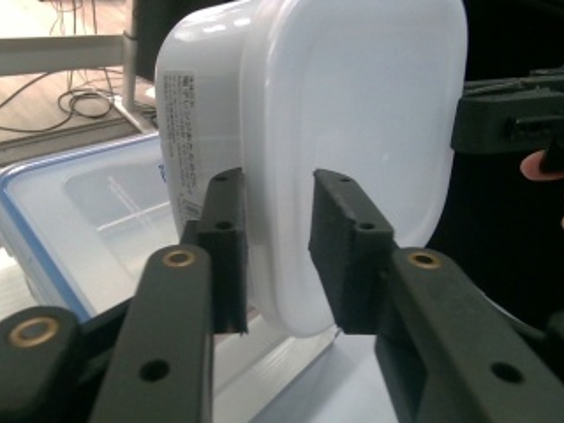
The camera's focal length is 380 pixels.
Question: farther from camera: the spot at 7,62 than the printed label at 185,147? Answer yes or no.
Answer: yes

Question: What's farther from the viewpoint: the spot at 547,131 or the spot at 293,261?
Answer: the spot at 547,131

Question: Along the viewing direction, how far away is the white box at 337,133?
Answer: about 0.147 meters

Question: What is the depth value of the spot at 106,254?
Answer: about 0.167 meters

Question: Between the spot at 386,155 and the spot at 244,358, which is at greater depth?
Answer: the spot at 244,358

